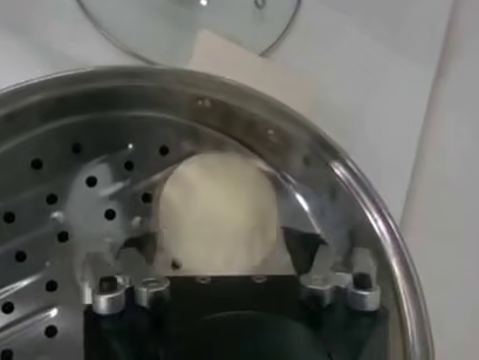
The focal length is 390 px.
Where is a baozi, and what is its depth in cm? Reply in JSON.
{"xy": [216, 212], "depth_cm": 23.5}
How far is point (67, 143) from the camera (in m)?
0.238
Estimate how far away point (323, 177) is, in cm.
24.7
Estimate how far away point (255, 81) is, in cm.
44.5
